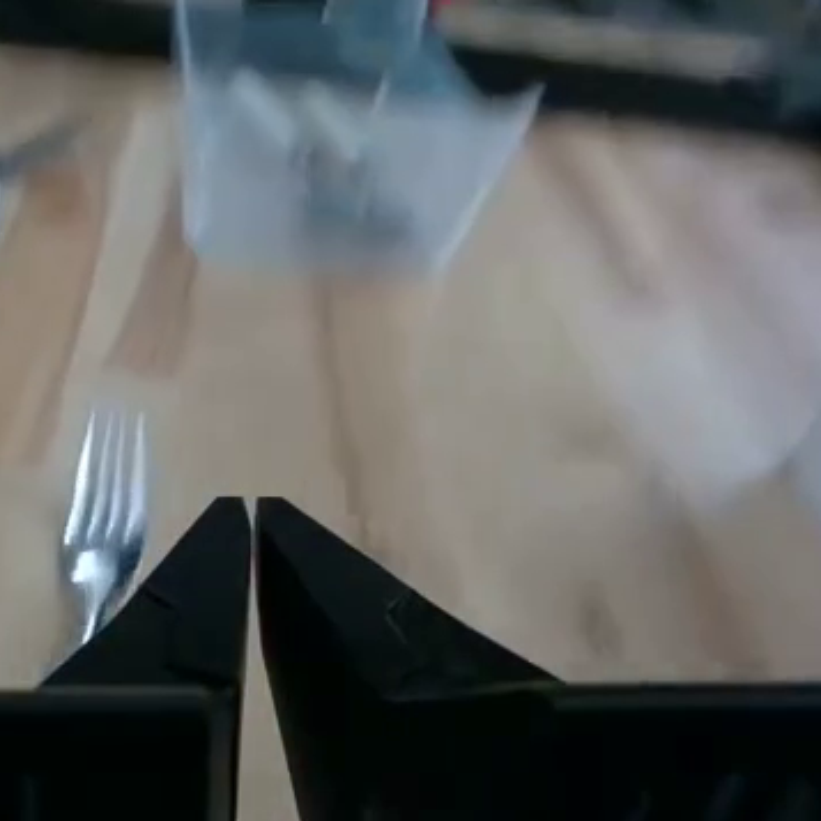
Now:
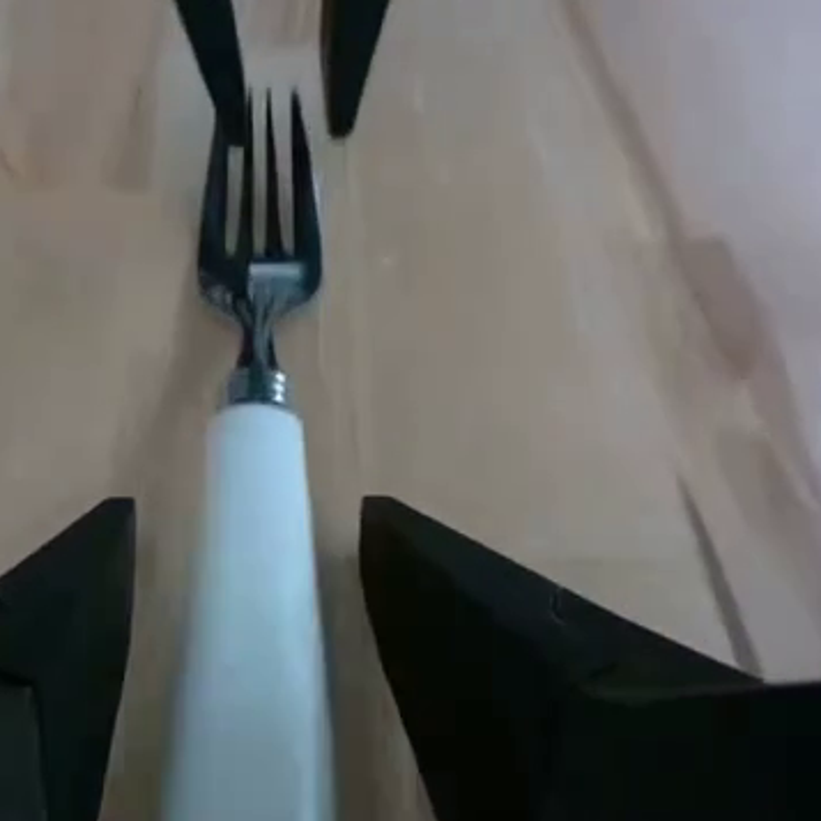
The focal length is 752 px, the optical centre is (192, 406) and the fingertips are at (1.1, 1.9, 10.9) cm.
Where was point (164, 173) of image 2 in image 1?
[58, 456]
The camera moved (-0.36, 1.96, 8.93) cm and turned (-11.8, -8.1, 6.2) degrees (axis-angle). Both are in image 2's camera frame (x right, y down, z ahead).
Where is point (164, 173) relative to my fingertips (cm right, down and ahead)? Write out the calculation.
Match in image 1: (58, 456)
Lens distortion: small
With the camera's turn undone = (58, 456) rotated by (11.8, 8.1, -6.2) degrees = (163, 309)
Parallax in y = 309 - 173 = 136 px
Pixels from centre = 309 - 406 = -97 px
Depth = (focal length * move down - pixels from centre * move ahead) / parallax = (752 * 1.96 - (-97) * 8.93) / 136 = (1473.92 - (-866.21)) / 136 = 2340.13 / 136 = 17.2 cm
Right of the camera = (x - centre x) * depth / focal length = (164 - 192) * 17.2 / 752 = -0.6 cm
Down from the camera = (y - centre y) * depth / focal length = (173 - 406) * 17.2 / 752 = -5.3 cm
Offset = (right, down, depth) - fingertips = (-0.6, -5.3, 17.2) - (1.1, 1.9, 10.9) = (-1.7, -7.2, 6.3) cm
Between the fingers? no
